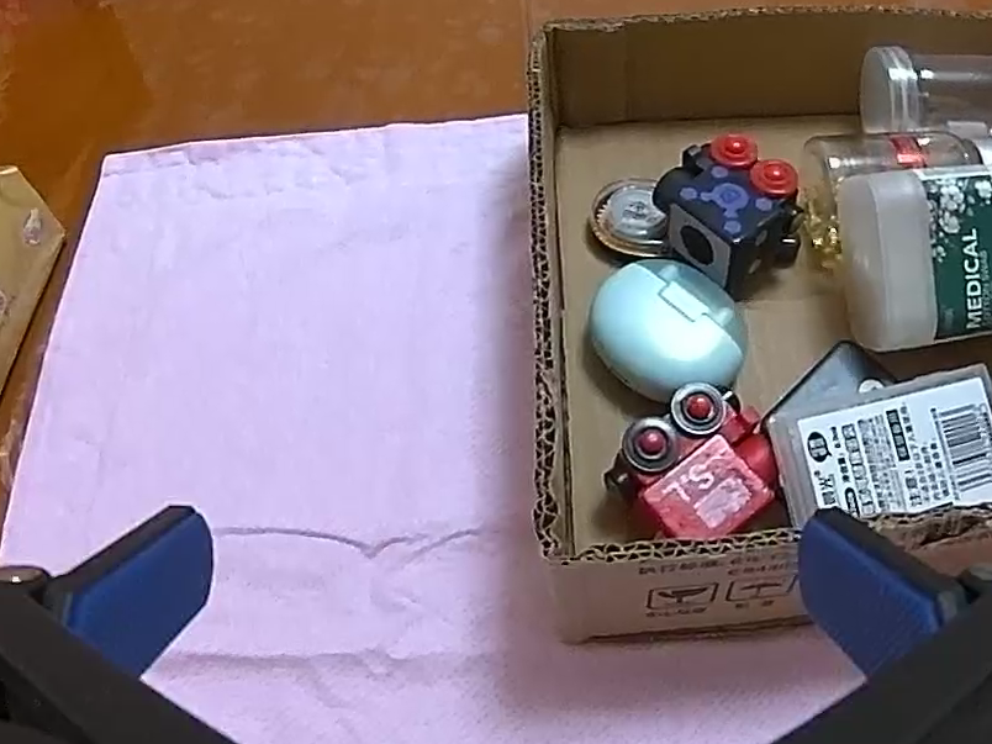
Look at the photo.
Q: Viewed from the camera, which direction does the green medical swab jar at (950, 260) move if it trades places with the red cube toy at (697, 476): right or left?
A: Left.
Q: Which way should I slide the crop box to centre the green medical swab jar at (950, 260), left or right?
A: Right.
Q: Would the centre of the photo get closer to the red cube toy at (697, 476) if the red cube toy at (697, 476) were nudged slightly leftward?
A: Yes.
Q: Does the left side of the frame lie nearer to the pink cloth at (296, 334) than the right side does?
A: Yes.
